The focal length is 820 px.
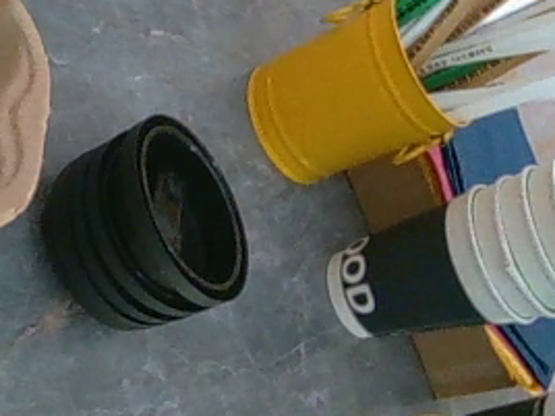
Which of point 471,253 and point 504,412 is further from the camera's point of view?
point 504,412

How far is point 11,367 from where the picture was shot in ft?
1.118

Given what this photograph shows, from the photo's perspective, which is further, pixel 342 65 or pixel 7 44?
pixel 342 65

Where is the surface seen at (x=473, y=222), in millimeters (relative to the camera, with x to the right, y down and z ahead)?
(111, 7, 506)

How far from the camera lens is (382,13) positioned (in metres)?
0.511

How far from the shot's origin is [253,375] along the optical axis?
47.6 cm

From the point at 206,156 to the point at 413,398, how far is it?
0.979ft

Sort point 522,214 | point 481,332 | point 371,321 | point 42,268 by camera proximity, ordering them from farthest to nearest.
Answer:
point 481,332 > point 371,321 > point 522,214 > point 42,268

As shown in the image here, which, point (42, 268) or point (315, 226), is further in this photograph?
point (315, 226)

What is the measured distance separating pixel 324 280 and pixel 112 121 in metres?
0.198

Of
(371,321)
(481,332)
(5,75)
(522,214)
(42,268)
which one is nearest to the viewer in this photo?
(5,75)

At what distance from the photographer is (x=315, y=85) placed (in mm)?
533

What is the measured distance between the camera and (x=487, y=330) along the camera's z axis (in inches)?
23.98

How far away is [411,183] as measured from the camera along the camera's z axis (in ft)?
2.021

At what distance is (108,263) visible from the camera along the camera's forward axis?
1.123 feet

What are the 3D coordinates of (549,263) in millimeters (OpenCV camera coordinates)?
(145, 29, 481)

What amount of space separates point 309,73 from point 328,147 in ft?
0.165

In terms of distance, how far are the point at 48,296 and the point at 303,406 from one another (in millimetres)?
197

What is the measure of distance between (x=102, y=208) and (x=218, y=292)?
2.48 inches

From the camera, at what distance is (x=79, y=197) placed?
34.9cm

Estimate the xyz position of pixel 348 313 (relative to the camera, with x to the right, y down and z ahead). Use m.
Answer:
(0.045, 0.069, 0.562)

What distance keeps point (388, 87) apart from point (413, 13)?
0.062 m

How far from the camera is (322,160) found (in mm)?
559
